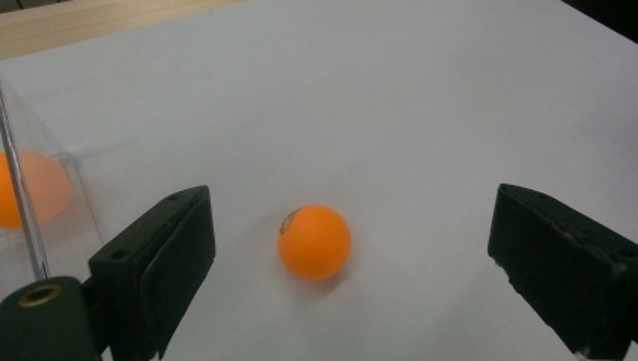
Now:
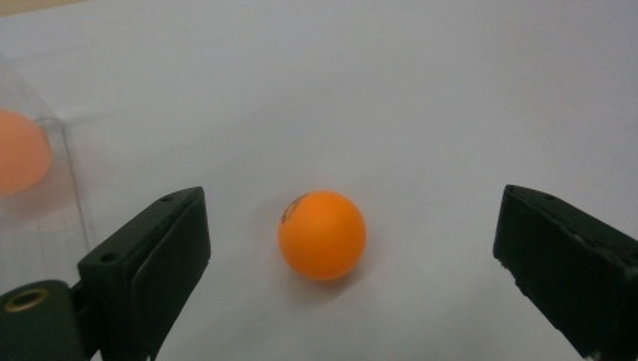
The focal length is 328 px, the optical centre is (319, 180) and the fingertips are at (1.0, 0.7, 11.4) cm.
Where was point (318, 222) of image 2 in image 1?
[310, 232]
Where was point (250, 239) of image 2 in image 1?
[251, 250]
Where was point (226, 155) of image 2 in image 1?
[225, 178]
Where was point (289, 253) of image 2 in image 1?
[287, 259]
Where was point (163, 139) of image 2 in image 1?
[167, 166]
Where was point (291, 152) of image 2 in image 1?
[281, 172]
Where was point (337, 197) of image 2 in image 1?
[326, 210]
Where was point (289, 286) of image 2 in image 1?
[288, 287]
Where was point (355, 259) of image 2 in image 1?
[344, 260]
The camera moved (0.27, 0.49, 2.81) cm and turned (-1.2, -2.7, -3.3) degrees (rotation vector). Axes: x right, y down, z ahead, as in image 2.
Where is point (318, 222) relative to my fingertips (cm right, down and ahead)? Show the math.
In image 1: (310, 232)
Lens distortion: small
With the camera's turn undone = (310, 232) rotated by (1.2, 2.7, 3.3) degrees = (323, 225)
Disparity in x = 323 − 318 = 5 px, too small to triangulate
Estimated depth ≈ 13.4 cm
Right of the camera = (x − centre x) × depth ÷ focal length = (318 − 319) × 13.4 ÷ 328 = 0.0 cm
Down from the camera = (y − centre y) × depth ÷ focal length = (222 − 180) × 13.4 ÷ 328 = 1.7 cm
From the fingertips = (right, down, depth) − fingertips = (0.0, 1.7, 13.4) − (1.0, 0.7, 11.4) = (-1.0, 1.0, 2.0) cm
If I closed now, would that point be between the fingertips? no
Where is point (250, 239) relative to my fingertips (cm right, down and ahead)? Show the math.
In image 1: (251, 250)
Lens distortion: small
With the camera's turn undone = (251, 250) rotated by (1.2, 2.7, 3.3) degrees = (264, 239)
Disparity in x = 264 − 250 = 14 px
Pixels from centre = 264 − 319 = -55 px
Depth = (focal length × move right − pixels from centre × move ahead) ÷ disparity = (328 × 0.27 − (-55) × 2.81) ÷ 14 = (88.56 − (-154.55)) ÷ 14 = 243.11 ÷ 14 = 17.4 cm
Right of the camera = (x − centre x) × depth ÷ focal length = (250 − 319) × 17.4 ÷ 328 = -3.7 cm
Down from the camera = (y − centre y) × depth ÷ focal length = (239 − 180) × 17.4 ÷ 328 = 3.1 cm
From the fingertips = (right, down, depth) − fingertips = (-3.7, 3.1, 17.4) − (1.0, 0.7, 11.4) = (-4.7, 2.4, 6.0) cm
If I closed now, would that point be between the fingertips? no
